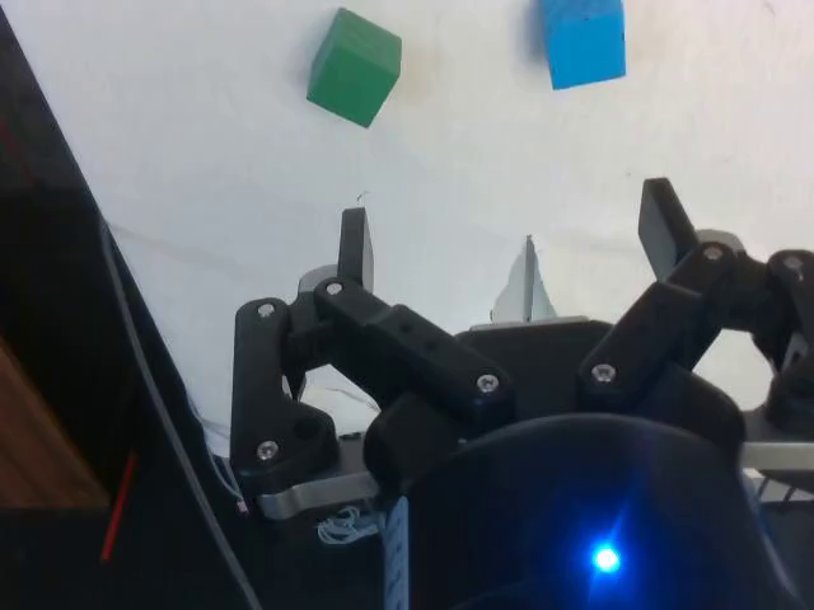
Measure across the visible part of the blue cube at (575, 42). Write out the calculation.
True size ≈ 5.2 cm
Edges: (543, 45), (624, 39)
Apparent size = √((624 - 543)² + (45 - 39)²) = 81 px
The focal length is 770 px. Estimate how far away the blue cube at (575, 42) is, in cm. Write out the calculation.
Distance = focal length × true size / apparent size = 770 × 5.2 / 81 = 49.4 cm
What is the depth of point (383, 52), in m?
0.538
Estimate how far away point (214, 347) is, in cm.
83.0
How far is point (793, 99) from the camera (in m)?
0.594
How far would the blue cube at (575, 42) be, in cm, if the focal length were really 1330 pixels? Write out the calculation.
Distance = focal length × true size / apparent size = 1330 × 5.2 / 81 = 85.4 cm
